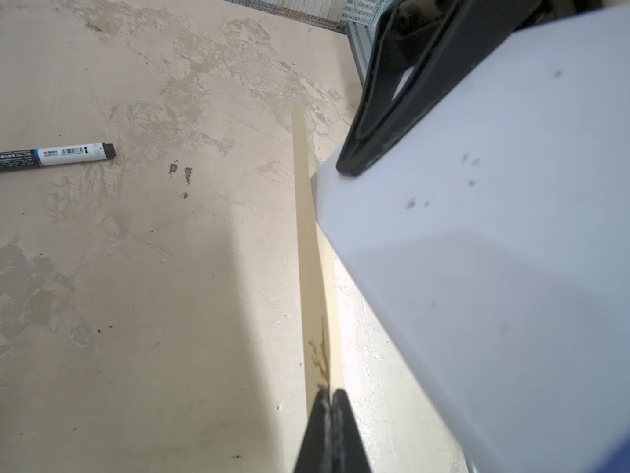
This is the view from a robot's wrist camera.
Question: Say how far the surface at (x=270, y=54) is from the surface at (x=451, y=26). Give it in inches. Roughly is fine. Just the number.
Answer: 18

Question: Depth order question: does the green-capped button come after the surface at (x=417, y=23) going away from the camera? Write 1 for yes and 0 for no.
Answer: not found

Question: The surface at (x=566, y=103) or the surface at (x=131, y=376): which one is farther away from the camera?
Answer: surface at (x=131, y=376)

